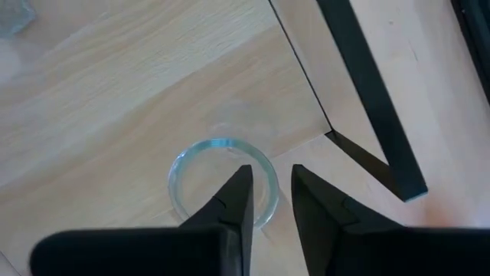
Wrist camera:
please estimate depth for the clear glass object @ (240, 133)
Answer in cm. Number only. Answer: 24.7
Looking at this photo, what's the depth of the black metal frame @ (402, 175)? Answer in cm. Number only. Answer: 10.5
